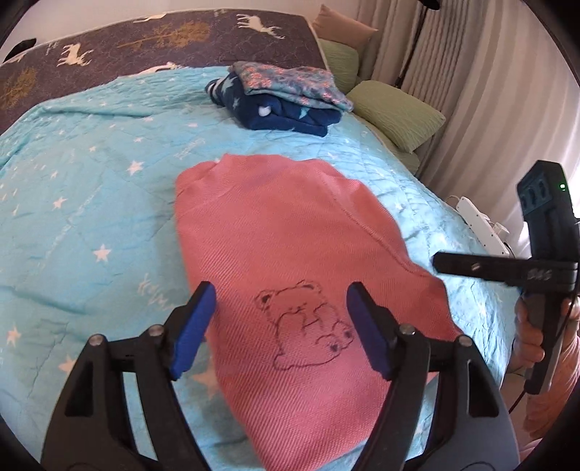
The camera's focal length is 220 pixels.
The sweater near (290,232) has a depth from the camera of 16.3 cm.
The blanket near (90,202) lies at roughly 19.0 cm from the camera.
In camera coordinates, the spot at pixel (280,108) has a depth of 35.3 cm.
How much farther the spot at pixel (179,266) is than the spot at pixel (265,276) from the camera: 3.2 cm.
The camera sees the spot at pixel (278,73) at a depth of 33.2 cm.
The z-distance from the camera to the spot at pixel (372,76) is 108.8 cm.
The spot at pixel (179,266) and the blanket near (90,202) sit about 15.6 cm from each other.
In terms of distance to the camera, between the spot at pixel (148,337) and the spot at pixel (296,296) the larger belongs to the spot at pixel (296,296).
